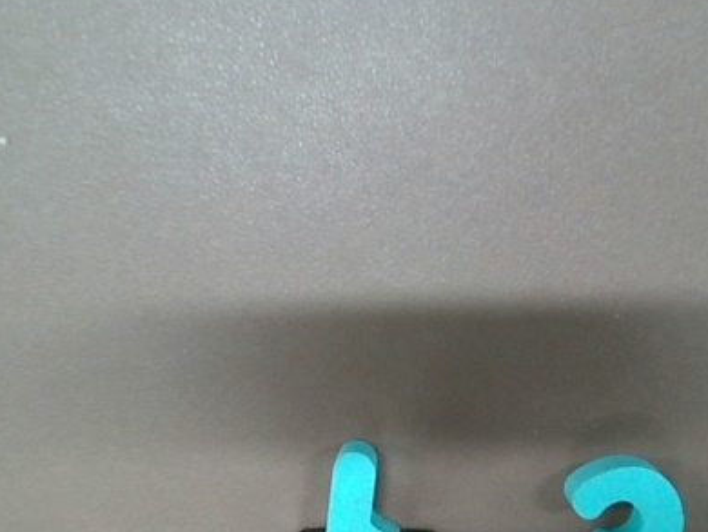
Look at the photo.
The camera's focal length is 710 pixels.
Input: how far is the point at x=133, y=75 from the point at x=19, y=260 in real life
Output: 4.6 cm
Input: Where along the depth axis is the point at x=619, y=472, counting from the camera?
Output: 13.9 cm
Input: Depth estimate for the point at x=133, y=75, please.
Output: 14.9 cm
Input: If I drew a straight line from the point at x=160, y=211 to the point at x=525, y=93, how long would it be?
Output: 7.9 cm
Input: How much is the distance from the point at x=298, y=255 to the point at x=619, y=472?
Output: 8.1 cm
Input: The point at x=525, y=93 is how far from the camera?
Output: 14.2 cm
